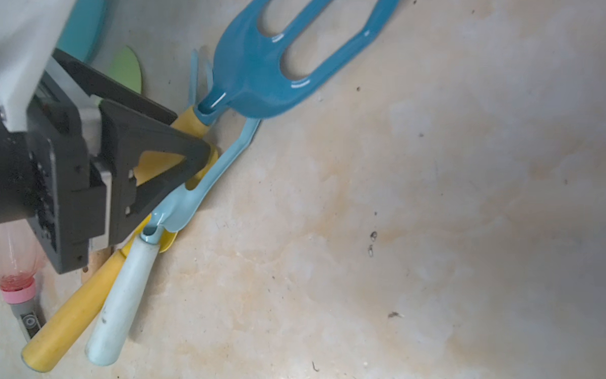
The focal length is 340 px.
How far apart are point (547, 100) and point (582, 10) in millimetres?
29

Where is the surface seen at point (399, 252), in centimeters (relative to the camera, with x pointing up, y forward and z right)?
(-2.8, 16.2, 4.4)

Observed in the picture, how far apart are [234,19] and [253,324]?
0.172 metres

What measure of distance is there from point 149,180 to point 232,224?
55mm

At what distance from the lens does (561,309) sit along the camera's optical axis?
134mm

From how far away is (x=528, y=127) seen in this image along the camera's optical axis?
0.146 m

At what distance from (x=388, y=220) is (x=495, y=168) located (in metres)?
0.045

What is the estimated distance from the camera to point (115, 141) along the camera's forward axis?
0.138m

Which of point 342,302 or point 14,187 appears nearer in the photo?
point 14,187

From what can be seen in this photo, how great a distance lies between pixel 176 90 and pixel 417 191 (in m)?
0.175

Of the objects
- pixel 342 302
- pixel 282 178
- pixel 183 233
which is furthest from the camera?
pixel 183 233

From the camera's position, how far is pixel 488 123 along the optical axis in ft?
0.499

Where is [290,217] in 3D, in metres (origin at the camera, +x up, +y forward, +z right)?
(-0.015, 0.191, -0.008)

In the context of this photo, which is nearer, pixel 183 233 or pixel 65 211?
pixel 65 211

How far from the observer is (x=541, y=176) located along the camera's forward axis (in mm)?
142

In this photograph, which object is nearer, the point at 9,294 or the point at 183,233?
the point at 183,233

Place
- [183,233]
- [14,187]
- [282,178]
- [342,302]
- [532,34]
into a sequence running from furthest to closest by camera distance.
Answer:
[183,233]
[282,178]
[342,302]
[532,34]
[14,187]

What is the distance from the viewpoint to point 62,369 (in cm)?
29.8

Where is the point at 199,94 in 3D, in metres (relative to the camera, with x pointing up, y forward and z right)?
(0.058, 0.230, -0.070)

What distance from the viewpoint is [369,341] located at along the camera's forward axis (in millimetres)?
164

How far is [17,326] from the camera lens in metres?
0.351

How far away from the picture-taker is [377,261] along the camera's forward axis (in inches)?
6.55

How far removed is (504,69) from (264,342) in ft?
0.545
